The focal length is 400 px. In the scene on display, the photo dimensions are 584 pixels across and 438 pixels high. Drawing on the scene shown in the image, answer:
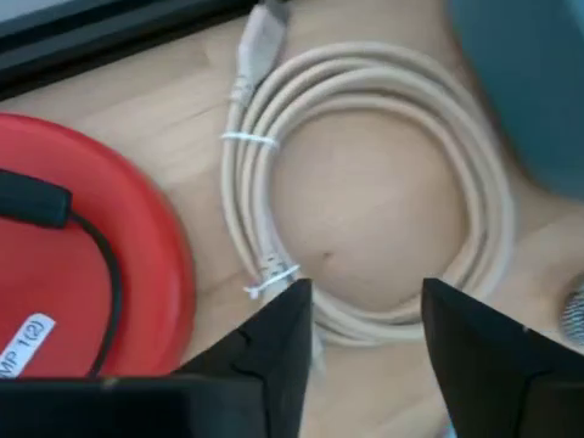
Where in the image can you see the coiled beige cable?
[363,196]

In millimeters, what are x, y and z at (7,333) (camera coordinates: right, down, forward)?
(-98, 40, 145)

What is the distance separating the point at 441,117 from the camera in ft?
0.625

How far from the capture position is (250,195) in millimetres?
178

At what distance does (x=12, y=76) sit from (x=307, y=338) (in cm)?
16.7

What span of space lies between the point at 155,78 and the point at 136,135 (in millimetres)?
28

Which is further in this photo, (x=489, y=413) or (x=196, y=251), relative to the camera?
(x=196, y=251)

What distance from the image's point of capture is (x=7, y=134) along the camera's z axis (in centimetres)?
15.8

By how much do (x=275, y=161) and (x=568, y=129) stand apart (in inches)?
4.92

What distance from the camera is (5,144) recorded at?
15.6 cm

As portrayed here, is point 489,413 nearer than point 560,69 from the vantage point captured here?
Yes

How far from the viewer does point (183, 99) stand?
0.618 feet

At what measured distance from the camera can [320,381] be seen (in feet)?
0.585

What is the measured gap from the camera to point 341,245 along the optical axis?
18.5 centimetres

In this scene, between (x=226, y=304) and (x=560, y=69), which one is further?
(x=226, y=304)

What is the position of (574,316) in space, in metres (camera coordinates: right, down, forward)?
(0.143, 0.050, 0.184)

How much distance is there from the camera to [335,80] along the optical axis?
0.599ft

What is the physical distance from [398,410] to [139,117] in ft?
0.592
